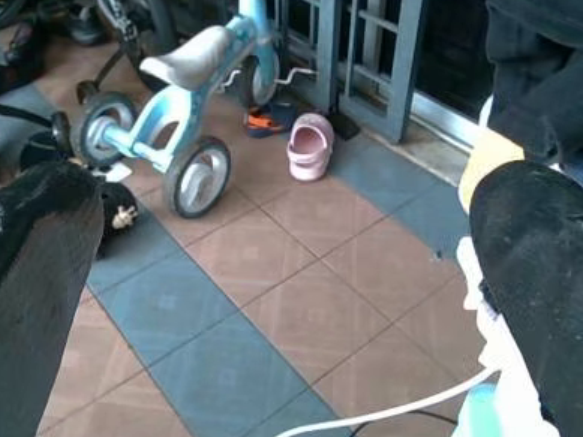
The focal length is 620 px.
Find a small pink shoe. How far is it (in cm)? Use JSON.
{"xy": [307, 144], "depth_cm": 138.5}
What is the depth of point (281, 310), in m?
1.100
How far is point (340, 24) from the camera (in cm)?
137.1
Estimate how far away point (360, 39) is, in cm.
139.6
